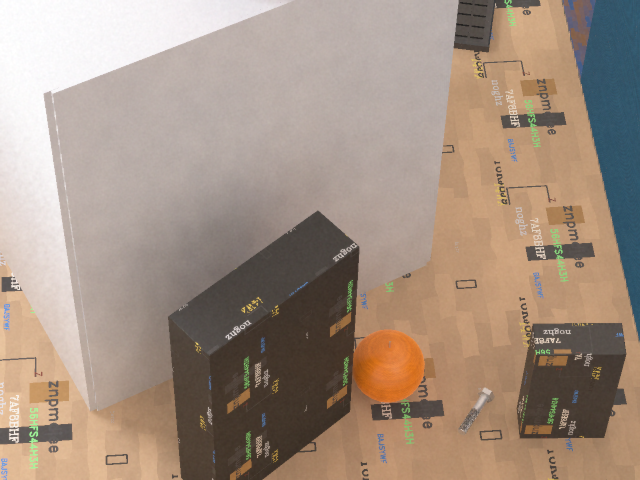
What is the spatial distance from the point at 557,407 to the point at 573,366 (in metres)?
0.078

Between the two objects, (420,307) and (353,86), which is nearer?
(353,86)

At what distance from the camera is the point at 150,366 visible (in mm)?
2020

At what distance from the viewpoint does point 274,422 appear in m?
1.915

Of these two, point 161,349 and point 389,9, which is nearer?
point 389,9

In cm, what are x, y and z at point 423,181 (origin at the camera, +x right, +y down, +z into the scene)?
(11.1, -6.3, 202.5)

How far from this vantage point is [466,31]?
2357 mm

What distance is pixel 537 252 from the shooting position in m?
2.172

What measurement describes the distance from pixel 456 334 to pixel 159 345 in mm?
338

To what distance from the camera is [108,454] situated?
2.001 metres

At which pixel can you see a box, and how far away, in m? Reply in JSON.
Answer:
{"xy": [570, 379], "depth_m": 1.930}

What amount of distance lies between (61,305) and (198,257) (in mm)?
153

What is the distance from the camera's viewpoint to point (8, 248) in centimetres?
210.1

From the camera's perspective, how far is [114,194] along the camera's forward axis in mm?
1770

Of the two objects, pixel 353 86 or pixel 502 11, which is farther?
pixel 502 11

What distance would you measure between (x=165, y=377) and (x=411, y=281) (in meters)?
0.305

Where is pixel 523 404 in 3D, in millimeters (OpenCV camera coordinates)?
(214, 173, 1988)

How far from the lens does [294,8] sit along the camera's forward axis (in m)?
1.703
